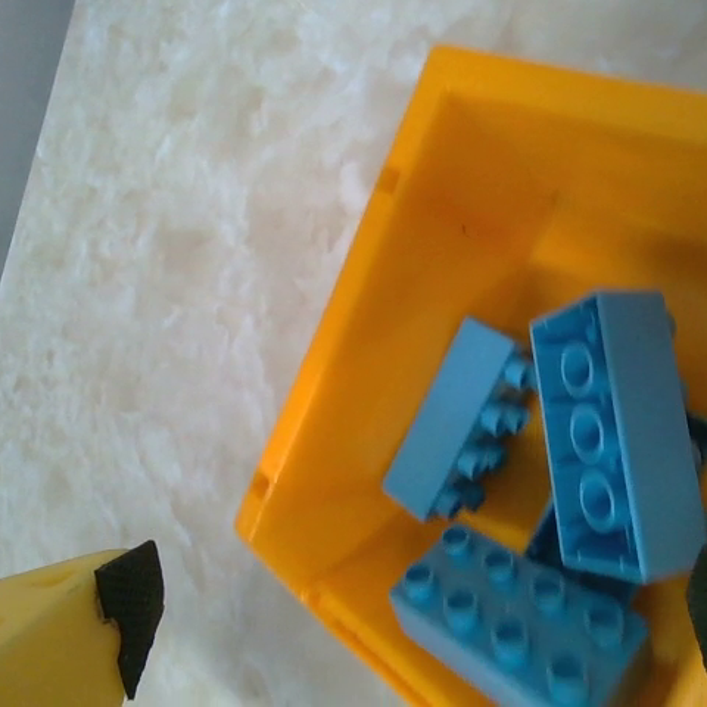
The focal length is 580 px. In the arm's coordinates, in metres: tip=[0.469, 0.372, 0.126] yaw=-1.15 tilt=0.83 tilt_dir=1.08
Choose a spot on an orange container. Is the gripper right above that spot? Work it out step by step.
Orange container: pixel (338, 355)
Going straight down, the gripper lands at: (559, 537)
Offset right in the picture ~ -0.046 m
Offset up in the picture ~ 0.047 m
Picture right, in the arm's axes = (cos(yaw), sin(yaw)) = (cos(-1.15), sin(-1.15)) = (0.408, -0.913)
Picture up, in the arm's axes = (-sin(yaw), cos(yaw)) = (0.913, 0.408)
Move = offset right * picture right + offset up * picture up = -0.046 * (0.408, -0.913) + 0.047 * (0.913, 0.408) = (0.024, 0.061) m
Target = tip + move = (0.469, 0.372) + (0.024, 0.061) = (0.493, 0.433) m
Length of the move = sqrt(0.024**2 + 0.061**2) = 0.066 m
Lined up (within 0.02 m)? 0.066 >= 0.02, so no
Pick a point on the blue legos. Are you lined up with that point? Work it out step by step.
Blue legos: pixel (617, 427)
Going straight down, the gripper lands at: (559, 537)
Offset right in the picture ~ 0.019 m
Offset up in the picture ~ 0.027 m
Picture right, in the arm's axes = (cos(yaw), sin(yaw)) = (cos(-1.15), sin(-1.15)) = (0.408, -0.913)
Picture up, in the arm's axes = (-sin(yaw), cos(yaw)) = (0.913, 0.408)
Move = offset right * picture right + offset up * picture up = 0.019 * (0.408, -0.913) + 0.027 * (0.913, 0.408) = (0.032, -0.006) m
Target = tip + move = (0.469, 0.372) + (0.032, -0.006) = (0.501, 0.366) m
Length of the move = sqrt(0.032**2 + (-0.006)**2) = 0.033 m
Lined up (within 0.02 m)? 0.033 >= 0.02, so no
